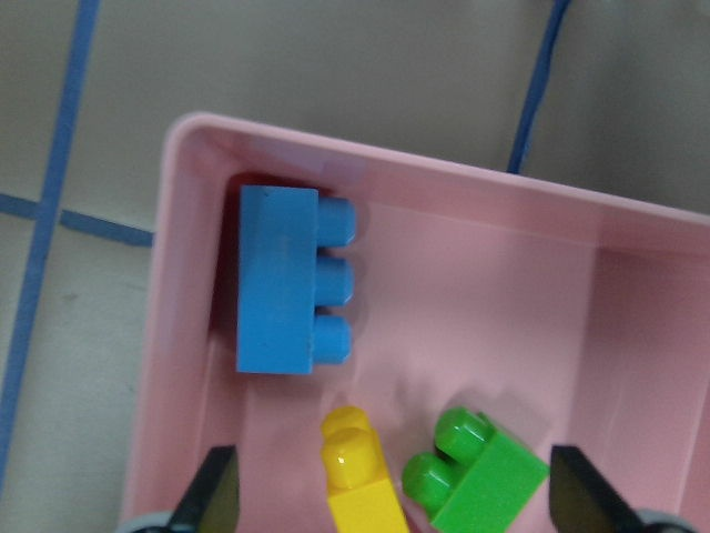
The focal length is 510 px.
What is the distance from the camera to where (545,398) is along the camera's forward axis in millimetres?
352

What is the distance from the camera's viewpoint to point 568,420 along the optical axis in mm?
355

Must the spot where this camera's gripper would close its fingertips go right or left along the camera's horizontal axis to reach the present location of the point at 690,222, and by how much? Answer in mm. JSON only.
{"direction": "right", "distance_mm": 145}

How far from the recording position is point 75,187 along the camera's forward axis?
318mm

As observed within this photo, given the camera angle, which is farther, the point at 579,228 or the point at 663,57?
the point at 663,57

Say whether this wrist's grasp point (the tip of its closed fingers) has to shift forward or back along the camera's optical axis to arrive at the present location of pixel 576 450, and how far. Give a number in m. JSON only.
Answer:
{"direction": "back", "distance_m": 0.021}

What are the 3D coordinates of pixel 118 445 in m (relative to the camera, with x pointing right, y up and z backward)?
(-0.155, -0.115, -0.333)

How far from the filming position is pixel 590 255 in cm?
34.6

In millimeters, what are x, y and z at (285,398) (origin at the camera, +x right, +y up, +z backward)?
(-47, -84, -336)

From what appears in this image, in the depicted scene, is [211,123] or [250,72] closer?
[211,123]

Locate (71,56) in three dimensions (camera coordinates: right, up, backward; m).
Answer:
(-0.174, 0.129, -0.312)

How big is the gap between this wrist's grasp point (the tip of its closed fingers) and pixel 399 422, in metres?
0.191

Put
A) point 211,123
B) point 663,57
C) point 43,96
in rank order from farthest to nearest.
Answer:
point 663,57
point 43,96
point 211,123

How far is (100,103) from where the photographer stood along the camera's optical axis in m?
0.316

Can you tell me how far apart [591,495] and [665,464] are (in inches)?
12.09

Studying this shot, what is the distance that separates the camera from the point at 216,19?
1.043ft

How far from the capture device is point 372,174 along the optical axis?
0.263 m

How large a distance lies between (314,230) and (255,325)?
0.060 metres

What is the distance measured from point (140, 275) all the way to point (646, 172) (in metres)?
0.340

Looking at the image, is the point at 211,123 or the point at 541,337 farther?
the point at 541,337

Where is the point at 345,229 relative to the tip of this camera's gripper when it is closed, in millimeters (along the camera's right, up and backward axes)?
(-20, 80, -138)

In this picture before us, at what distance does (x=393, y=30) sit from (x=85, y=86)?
19.3cm

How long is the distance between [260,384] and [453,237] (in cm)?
15.8

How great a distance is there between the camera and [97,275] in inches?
12.74

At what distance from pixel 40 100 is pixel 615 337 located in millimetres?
401

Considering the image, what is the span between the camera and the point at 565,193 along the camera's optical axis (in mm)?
235

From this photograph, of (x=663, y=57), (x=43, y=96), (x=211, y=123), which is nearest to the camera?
(x=211, y=123)
